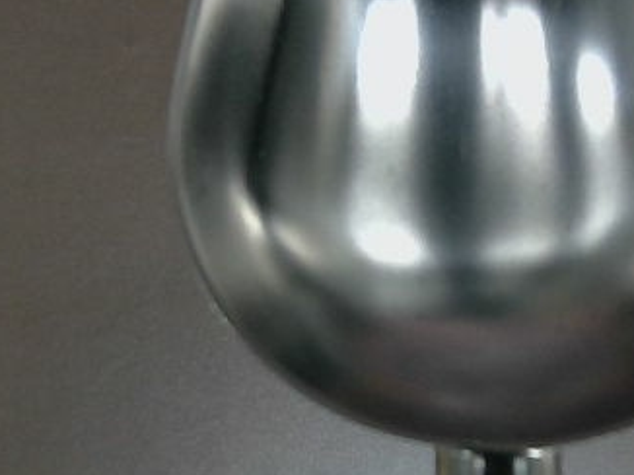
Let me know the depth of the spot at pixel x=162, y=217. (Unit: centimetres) The depth is 29.1 centimetres.
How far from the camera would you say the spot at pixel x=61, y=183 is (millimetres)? About 282 millimetres.
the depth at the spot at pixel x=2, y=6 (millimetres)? Looks like 249 millimetres.
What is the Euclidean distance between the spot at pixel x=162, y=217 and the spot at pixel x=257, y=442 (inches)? Looks like 4.4 inches.
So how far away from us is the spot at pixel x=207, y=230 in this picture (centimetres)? That's 12.0 centimetres.
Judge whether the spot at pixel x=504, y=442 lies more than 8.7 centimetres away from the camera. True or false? true
